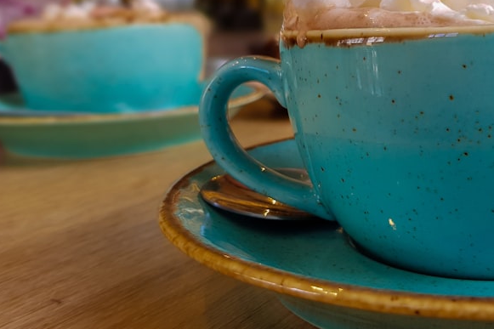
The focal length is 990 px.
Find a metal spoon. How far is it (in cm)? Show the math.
Location: (252, 199)
Endpoints: (200, 191), (322, 219)
Span in pixels = √((322 − 200)² + (219 − 191)²) = 125 px
Physical span ≈ 3.9 cm
Distance from the camera = focal length × physical span / span in pixels = 990 × 3.9 / 125 = 30.9 cm
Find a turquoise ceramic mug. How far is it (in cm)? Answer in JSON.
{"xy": [475, 138], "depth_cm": 25.0}
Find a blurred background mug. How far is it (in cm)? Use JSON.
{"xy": [94, 66], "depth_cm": 46.2}
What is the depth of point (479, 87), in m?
0.247
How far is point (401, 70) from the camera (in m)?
0.252
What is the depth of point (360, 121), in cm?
26.3
